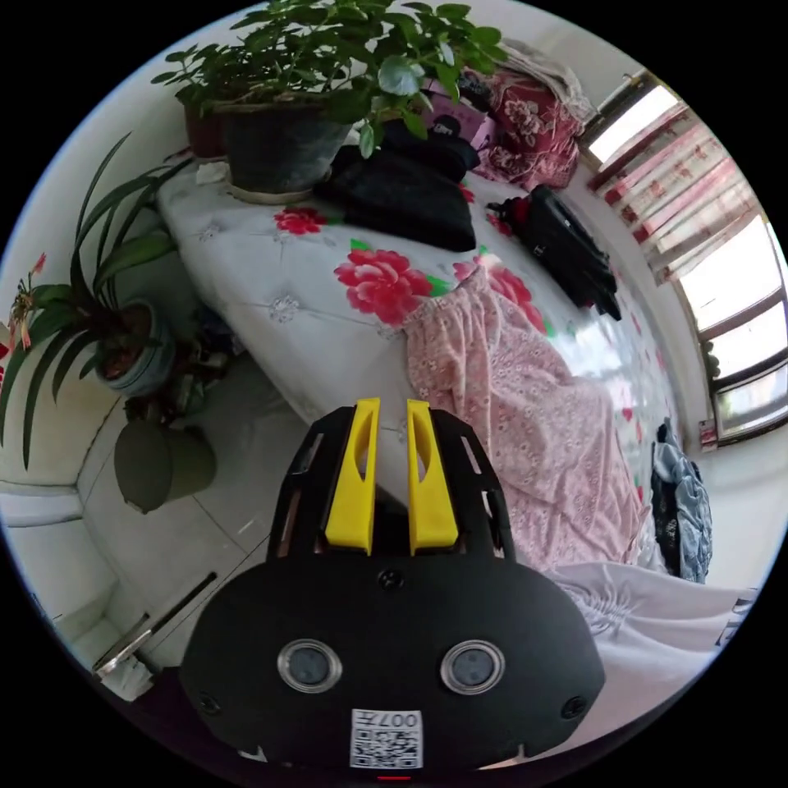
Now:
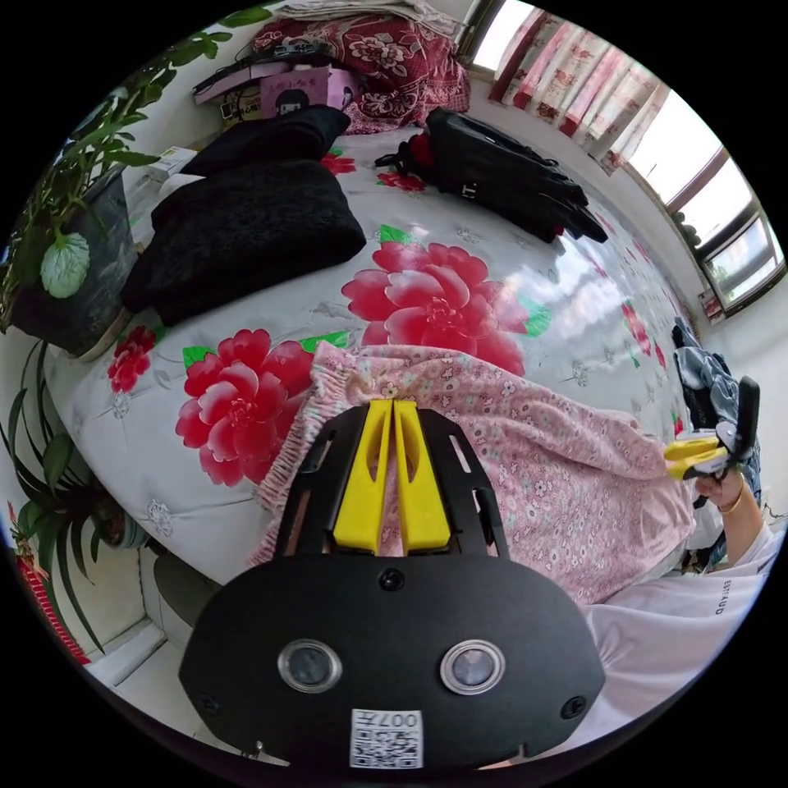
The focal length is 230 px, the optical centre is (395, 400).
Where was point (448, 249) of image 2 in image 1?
[513, 276]
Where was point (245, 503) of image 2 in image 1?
[369, 326]
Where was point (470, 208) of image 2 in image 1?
[534, 261]
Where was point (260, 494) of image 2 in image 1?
[381, 327]
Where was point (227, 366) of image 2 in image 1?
[380, 261]
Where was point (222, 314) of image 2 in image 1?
[382, 237]
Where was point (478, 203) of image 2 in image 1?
[540, 261]
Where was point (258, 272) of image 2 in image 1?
[416, 229]
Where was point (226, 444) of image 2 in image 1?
[369, 294]
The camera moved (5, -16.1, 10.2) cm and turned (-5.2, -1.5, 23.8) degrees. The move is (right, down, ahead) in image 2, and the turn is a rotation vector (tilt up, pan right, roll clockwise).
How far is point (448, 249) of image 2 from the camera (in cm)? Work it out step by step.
Match in image 1: (513, 276)
Lens distortion: too large to triangulate
Estimated depth ≈ 24.3 cm
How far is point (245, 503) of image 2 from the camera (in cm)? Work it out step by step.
Match in image 1: (369, 326)
Lens distortion: too large to triangulate
Estimated depth ≈ 13.8 cm
